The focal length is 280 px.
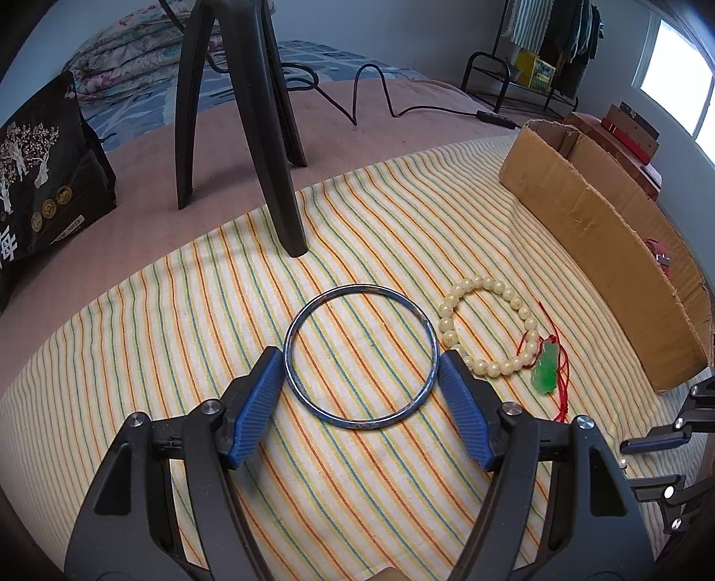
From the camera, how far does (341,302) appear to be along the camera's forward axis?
0.134 metres

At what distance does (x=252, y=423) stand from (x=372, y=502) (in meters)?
0.057

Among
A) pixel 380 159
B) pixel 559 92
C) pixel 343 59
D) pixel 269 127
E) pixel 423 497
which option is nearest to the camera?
pixel 423 497

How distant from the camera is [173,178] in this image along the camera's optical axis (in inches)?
7.54

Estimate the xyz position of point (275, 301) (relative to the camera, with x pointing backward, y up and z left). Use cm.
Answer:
(-13.0, -1.0, 4.0)

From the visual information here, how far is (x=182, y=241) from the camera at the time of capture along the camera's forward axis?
0.497 feet

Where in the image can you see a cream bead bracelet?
(482,281)

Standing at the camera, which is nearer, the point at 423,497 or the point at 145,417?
the point at 145,417

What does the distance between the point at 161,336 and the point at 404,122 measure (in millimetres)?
303

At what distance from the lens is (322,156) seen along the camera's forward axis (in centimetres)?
21.5

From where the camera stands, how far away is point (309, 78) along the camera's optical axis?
40.4cm

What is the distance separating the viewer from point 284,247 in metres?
0.153

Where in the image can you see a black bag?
(40,179)

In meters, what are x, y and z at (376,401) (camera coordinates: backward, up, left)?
(-0.108, -0.050, -0.008)

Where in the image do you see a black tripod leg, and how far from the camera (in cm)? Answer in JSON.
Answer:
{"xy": [277, 179], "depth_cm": 12.9}

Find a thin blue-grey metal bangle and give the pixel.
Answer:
(424, 324)

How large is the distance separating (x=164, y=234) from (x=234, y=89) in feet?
0.364

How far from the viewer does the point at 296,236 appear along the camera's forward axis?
0.148 meters

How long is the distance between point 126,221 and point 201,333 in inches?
5.53

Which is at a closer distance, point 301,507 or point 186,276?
point 301,507

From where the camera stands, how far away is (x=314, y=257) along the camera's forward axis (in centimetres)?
15.0
